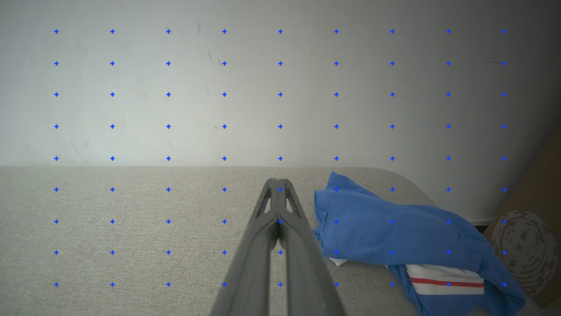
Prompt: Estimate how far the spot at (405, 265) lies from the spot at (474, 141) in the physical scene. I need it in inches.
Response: 22.3 inches.

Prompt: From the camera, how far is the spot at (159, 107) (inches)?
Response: 20.4 inches.

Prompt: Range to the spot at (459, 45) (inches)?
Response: 18.3 inches.

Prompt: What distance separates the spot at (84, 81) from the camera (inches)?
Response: 19.0 inches.

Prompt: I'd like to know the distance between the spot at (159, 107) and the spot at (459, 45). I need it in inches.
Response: 27.9 inches.

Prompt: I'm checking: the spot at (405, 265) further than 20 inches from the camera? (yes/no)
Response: No.

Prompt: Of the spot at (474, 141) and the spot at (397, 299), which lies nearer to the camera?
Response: The spot at (397, 299).

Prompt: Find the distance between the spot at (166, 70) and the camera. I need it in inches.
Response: 18.8 inches.

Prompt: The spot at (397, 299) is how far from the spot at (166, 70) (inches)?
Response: 22.3 inches.

